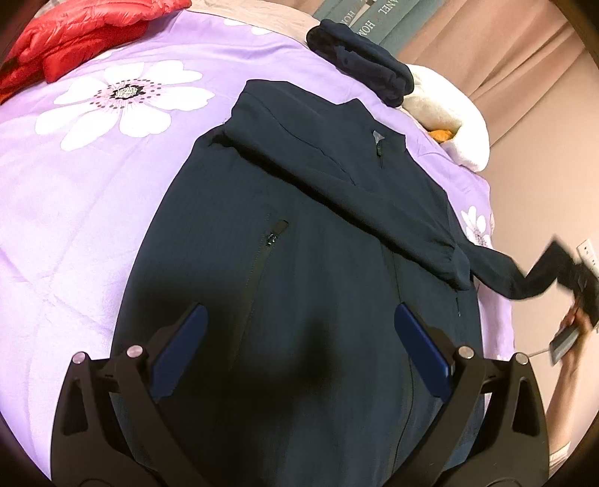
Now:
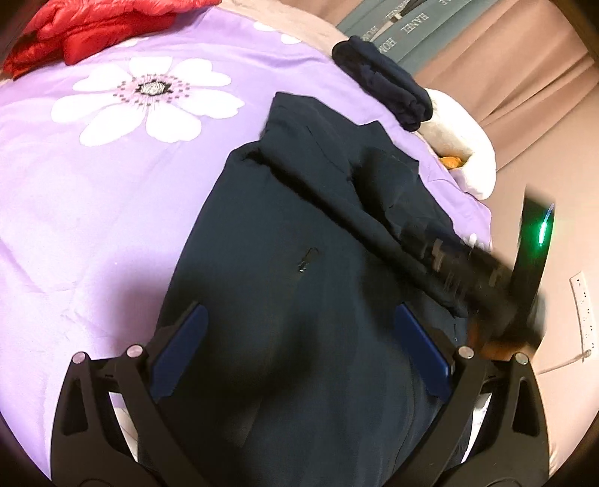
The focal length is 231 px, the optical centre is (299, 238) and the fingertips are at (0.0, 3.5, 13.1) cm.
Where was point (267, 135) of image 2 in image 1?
[231, 119]
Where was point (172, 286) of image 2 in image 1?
[138, 265]
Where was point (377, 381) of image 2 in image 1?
[366, 362]
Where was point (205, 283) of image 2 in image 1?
[171, 260]
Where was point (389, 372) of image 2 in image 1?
[380, 352]
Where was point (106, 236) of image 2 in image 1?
[83, 226]
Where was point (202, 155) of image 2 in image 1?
[170, 145]
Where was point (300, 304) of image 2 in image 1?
[270, 277]
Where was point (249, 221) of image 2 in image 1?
[214, 200]
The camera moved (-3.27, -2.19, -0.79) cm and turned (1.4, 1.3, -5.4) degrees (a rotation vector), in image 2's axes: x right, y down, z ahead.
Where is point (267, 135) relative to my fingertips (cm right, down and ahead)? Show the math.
In image 1: (231, 119)
Lens distortion: too large to triangulate
Depth by eye ≈ 24.2 cm
Right of the camera ≈ -3.7 cm
Down from the camera ≈ -11.7 cm
Offset = (right, down, depth) - fingertips = (-3.7, -11.7, 24.2) - (0.0, 3.5, 13.1) = (-3.7, -15.2, 11.1) cm
Would closing now pinch that exact spot? no
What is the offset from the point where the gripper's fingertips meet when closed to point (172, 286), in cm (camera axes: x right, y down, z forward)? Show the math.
In image 1: (138, 265)
Lens distortion: too large to triangulate
Depth by eye ≈ 14.0 cm
Right of the camera ≈ -8.8 cm
Down from the camera ≈ 3.3 cm
Offset = (right, down, depth) - fingertips = (-8.8, 3.3, 14.0) - (0.0, 3.5, 13.1) = (-8.8, -0.2, 0.9) cm
Would closing now pinch that exact spot? no
